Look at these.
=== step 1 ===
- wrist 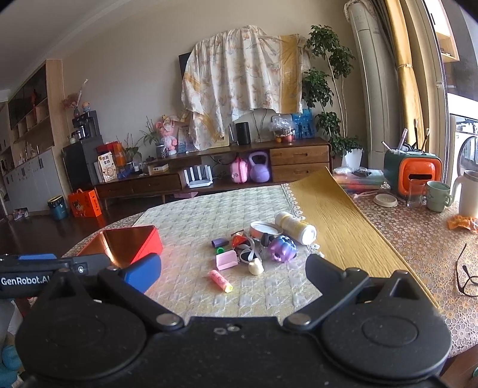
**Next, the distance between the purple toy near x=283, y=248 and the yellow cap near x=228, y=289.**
0.12 m.

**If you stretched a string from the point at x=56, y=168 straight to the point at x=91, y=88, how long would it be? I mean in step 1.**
1.16 m.

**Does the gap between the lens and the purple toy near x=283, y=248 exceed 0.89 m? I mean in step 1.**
No.

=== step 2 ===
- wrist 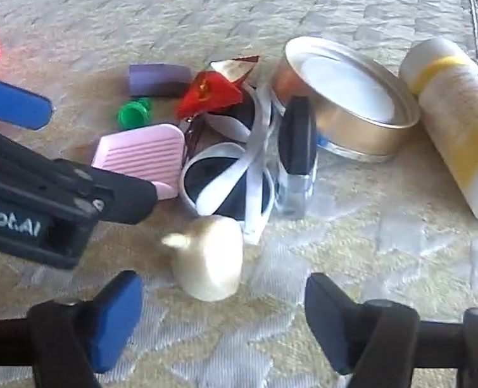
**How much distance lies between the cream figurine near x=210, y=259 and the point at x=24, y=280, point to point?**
0.08 m.

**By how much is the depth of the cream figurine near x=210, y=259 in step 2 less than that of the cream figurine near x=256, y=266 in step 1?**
0.23 m.

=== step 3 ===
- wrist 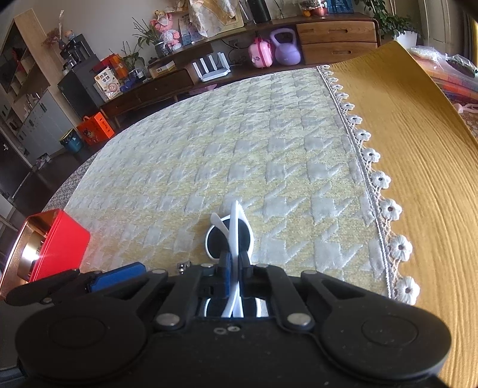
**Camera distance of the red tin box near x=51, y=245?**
0.20 m.

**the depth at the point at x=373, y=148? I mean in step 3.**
0.20 m.

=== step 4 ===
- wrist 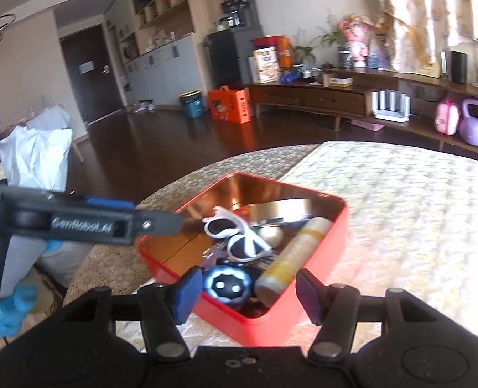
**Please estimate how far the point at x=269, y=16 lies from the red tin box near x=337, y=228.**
2.51 m.

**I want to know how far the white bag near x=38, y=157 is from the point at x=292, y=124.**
1.86 m.

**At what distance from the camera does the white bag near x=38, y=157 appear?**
0.75 m.

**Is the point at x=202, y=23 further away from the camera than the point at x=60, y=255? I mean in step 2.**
Yes.

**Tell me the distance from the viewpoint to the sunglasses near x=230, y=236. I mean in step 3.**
0.14 m.

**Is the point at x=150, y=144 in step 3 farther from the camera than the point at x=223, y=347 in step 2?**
Yes.

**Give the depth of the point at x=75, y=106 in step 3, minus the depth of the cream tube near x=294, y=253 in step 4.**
1.69 m.

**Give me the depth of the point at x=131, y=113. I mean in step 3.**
2.11 m.

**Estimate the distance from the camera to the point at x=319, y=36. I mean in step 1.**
1.34 m.

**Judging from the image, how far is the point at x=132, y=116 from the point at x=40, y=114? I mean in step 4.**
2.19 m.

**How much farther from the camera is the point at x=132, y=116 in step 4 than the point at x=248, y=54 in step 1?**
2.52 m.

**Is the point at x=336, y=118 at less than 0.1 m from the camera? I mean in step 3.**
No.

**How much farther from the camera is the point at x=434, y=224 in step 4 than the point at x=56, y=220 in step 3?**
0.08 m.

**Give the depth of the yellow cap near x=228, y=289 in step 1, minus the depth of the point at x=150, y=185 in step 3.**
0.08 m.

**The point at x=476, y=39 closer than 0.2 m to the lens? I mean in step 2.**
No.

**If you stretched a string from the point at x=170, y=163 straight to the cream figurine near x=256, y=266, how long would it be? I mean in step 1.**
1.92 m.

